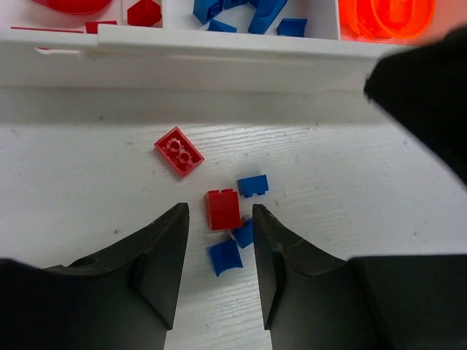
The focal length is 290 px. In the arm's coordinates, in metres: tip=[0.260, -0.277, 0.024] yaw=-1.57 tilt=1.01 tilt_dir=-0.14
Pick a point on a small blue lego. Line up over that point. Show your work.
Small blue lego: pixel (224, 254)
Going straight down, the gripper lands at: (223, 210)
Gap right in the image ~ 0.002 m
Gap up in the image ~ -0.025 m
Image right, in the arm's axes = (cos(yaw), sin(yaw)) = (cos(-1.57), sin(-1.57)) = (0.001, -1.000)
Image up, in the arm's axes = (-sin(yaw), cos(yaw)) = (1.000, 0.001)
Move = gap right * image right + gap up * image up = 0.002 * (0.001, -1.000) + (-0.025) * (1.000, 0.001) = (-0.025, -0.002) m
Target = tip + move = (0.260, -0.277) + (-0.025, -0.002) = (0.235, -0.279) m
Distance to move = sqrt((-0.025)**2 + (-0.002)**2) = 0.025 m
Lined up before moving (within 0.02 m)? 0.025 >= 0.02, so no
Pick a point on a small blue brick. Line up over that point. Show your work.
Small blue brick: pixel (216, 25)
Going straight down, the gripper lands at: (223, 210)
Gap right in the image ~ -0.005 m
Gap up in the image ~ 0.103 m
Image right, in the arm's axes = (cos(yaw), sin(yaw)) = (cos(-1.57), sin(-1.57)) = (0.001, -1.000)
Image up, in the arm's axes = (-sin(yaw), cos(yaw)) = (1.000, 0.001)
Move = gap right * image right + gap up * image up = -0.005 * (0.001, -1.000) + 0.103 * (1.000, 0.001) = (0.103, 0.005) m
Target = tip + move = (0.260, -0.277) + (0.103, 0.005) = (0.363, -0.272) m
Distance to move = sqrt(0.103**2 + 0.005**2) = 0.103 m
Lined up before moving (within 0.02 m)? 0.103 >= 0.02, so no
